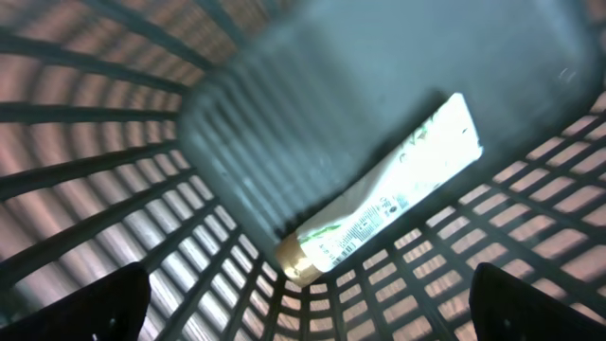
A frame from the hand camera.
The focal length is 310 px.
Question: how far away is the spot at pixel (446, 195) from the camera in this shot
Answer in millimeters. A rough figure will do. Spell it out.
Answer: Two hundred ninety-six millimetres.

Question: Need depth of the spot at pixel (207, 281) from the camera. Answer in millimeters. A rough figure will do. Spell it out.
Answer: Two hundred fifteen millimetres.

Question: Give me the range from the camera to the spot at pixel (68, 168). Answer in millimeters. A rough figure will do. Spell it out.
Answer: One hundred sixty-nine millimetres.

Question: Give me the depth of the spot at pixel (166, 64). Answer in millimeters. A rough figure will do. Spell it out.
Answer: Two hundred twenty-two millimetres.

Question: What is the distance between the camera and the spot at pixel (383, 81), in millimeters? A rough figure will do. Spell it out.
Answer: Two hundred ninety-one millimetres.

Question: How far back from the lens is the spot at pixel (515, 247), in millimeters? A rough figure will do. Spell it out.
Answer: Two hundred nine millimetres.

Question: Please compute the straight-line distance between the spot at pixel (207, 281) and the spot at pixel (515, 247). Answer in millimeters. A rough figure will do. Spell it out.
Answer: Two hundred fourteen millimetres.

